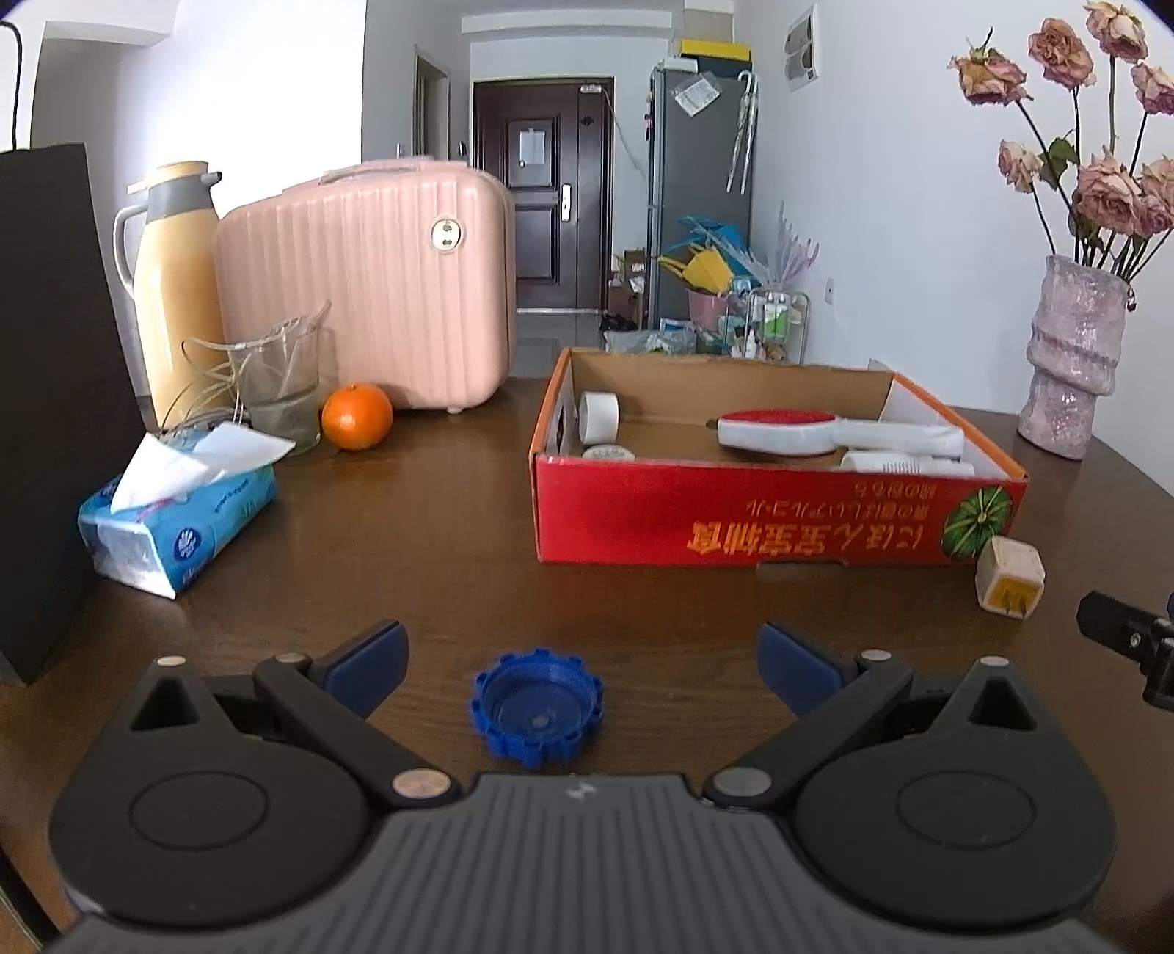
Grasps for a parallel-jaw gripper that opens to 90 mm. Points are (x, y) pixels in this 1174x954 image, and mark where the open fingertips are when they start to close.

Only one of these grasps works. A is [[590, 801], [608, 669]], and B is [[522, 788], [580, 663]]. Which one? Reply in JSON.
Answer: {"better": "B", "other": "slips"}

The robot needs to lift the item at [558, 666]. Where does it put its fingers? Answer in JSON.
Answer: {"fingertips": [[450, 720], [628, 709]]}

